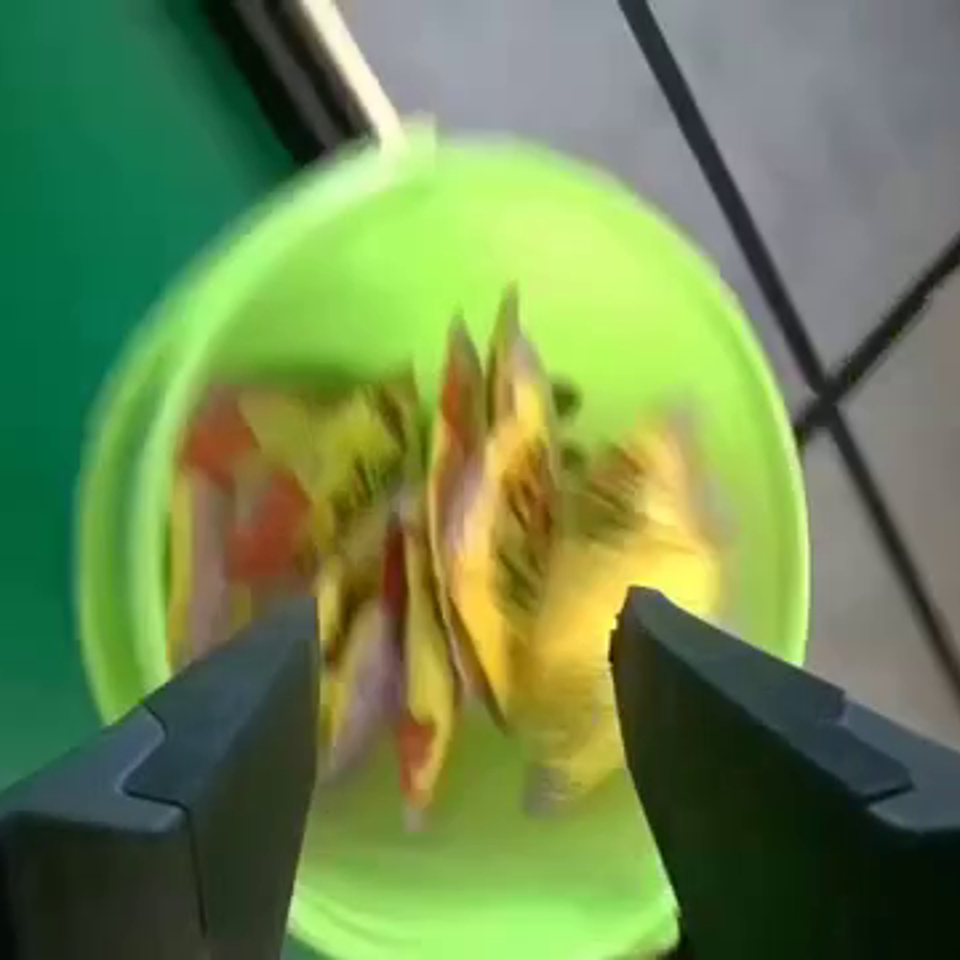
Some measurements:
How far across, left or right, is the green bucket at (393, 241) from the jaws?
Left: 1.1 centimetres

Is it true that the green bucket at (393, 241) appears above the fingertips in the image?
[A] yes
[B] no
[A]

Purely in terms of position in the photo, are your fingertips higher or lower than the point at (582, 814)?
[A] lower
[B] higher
[B]

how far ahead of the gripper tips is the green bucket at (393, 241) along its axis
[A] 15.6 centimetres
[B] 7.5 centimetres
[B]

